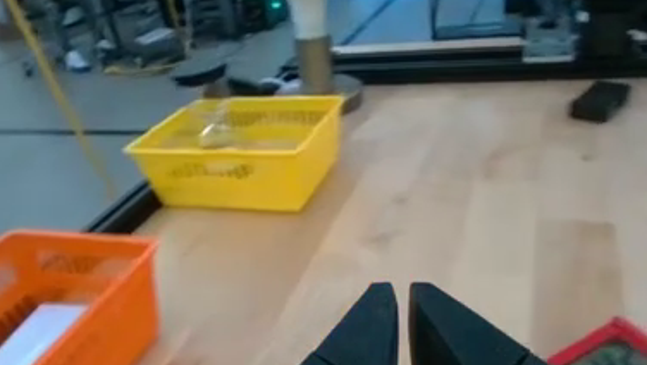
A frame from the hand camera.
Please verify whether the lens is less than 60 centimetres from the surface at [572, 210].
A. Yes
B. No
A
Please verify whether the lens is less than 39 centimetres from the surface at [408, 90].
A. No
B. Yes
A
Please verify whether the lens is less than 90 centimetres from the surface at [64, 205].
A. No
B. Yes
A
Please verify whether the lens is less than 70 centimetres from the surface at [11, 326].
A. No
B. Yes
B
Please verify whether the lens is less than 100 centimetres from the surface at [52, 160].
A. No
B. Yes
A
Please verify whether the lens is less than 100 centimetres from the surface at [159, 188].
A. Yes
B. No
A
